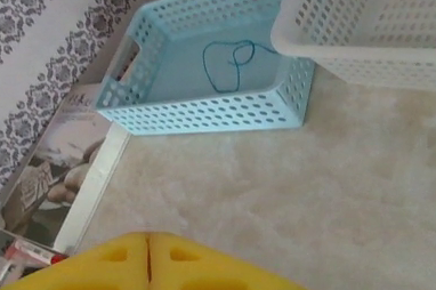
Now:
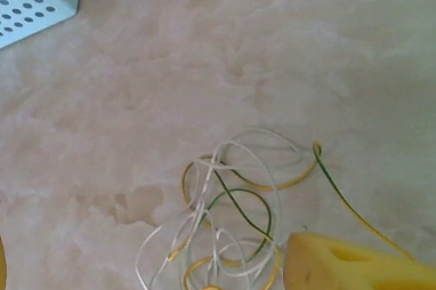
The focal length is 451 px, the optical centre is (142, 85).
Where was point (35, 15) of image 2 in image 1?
[266, 120]
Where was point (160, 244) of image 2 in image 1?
out of view
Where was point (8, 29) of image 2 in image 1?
[235, 122]
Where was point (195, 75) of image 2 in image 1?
[433, 238]
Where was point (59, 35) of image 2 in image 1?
[283, 141]
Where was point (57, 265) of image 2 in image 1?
out of view
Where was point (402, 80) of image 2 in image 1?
out of view
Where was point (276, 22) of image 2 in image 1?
out of view
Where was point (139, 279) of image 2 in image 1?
out of view
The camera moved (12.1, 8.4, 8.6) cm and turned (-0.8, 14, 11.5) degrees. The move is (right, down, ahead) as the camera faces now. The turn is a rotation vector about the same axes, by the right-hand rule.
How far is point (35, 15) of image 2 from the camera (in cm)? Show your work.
In image 1: (266, 120)
Lens distortion: small
With the camera's turn undone = (266, 120) rotated by (0.8, -14, -11.5) degrees = (157, 99)
Shift in x = 157 - 35 = 122 px
Pixels from centre = 157 - 142 = 15 px
Depth = (focal length * move right - pixels from centre * move ahead) / shift = (451 * 12.1 - 15 * 8.6) / 122 = (5457.1 - 129) / 122 = 5328.1 / 122 = 43.7 cm
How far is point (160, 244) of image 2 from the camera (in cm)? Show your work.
In image 1: out of view, so can't triangulate
Depth by eye ~ 27.1 cm
